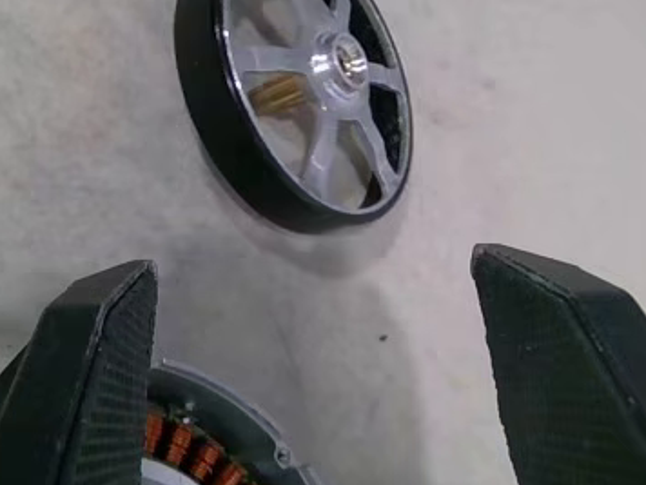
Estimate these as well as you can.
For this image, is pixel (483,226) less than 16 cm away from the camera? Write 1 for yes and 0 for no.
0
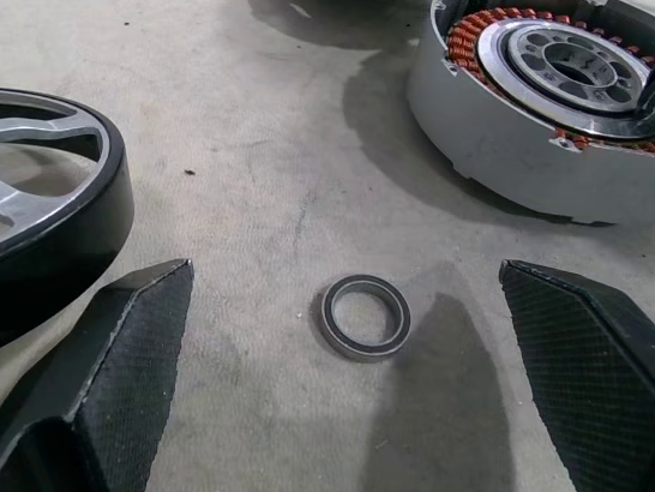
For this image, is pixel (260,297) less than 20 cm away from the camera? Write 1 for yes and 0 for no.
1
